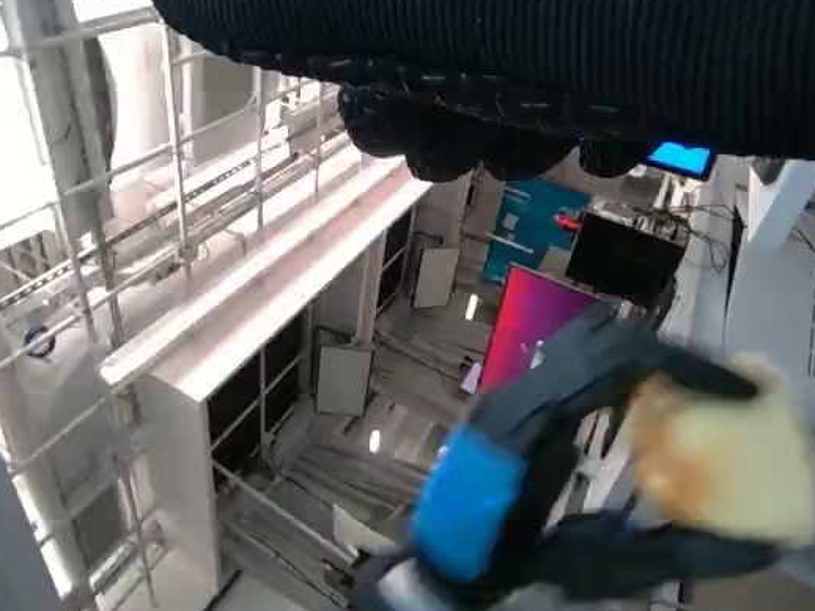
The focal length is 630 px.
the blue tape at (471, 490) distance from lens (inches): 8
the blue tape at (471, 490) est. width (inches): 1
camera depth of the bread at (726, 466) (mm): 195
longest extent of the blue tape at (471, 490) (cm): 5
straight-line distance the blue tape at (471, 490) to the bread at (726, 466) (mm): 81
